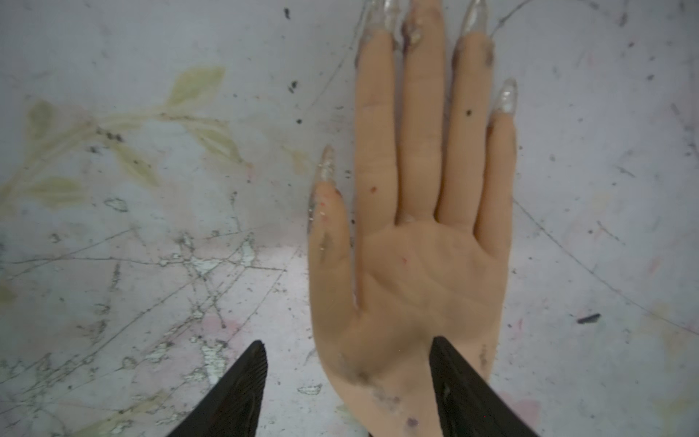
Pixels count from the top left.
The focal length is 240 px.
Tell me the distance from the viewpoint to the spot at (585, 153). Roughly is fine. Don't use digits.
Twelve centimetres.
distance camera the spot at (343, 174)
Roughly is fine. Don't use digits.
Twelve centimetres.
Please estimate how far the spot at (194, 69) lies from the spot at (585, 153). Roughly is fine. Don't use digits.
Eighteen centimetres.
What is the Euclidean distance between the spot at (343, 174) and the spot at (67, 42)? Roughly is fine. Don't use digits.
Thirteen centimetres.
